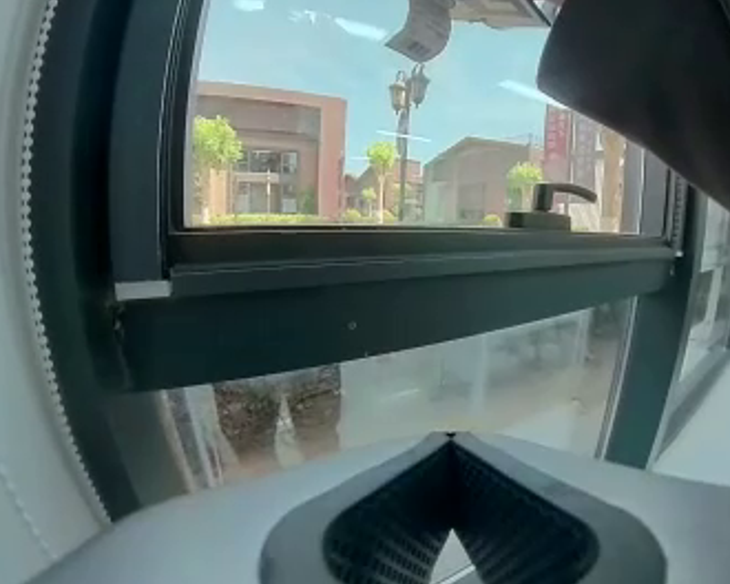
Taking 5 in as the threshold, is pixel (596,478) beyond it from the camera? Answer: no
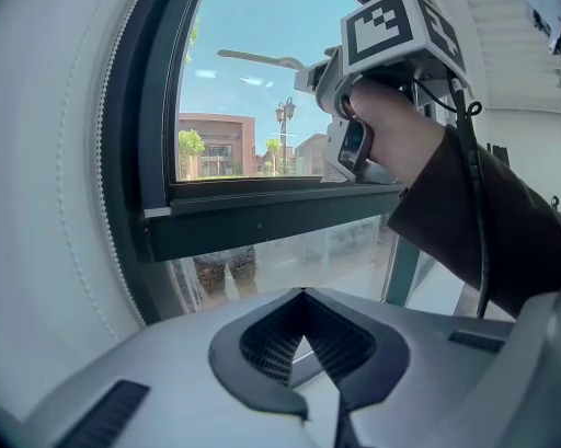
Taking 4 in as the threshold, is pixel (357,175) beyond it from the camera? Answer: yes
